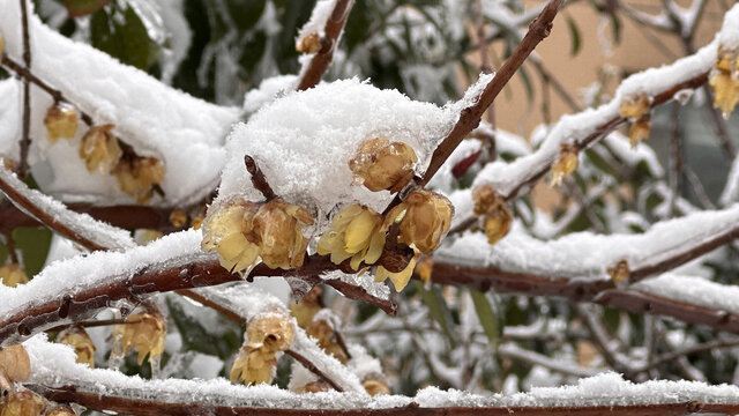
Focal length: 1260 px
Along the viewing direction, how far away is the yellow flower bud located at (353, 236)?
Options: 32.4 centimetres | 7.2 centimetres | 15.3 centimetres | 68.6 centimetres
32.4 centimetres

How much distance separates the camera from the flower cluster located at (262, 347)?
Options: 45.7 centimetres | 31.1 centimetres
45.7 centimetres

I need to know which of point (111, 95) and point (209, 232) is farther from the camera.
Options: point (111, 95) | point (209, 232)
point (111, 95)

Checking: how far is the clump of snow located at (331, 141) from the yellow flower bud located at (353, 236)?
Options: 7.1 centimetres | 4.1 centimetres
4.1 centimetres

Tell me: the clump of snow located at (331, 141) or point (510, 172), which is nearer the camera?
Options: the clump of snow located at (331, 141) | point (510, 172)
the clump of snow located at (331, 141)

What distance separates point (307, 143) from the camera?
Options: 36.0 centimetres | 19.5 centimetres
36.0 centimetres

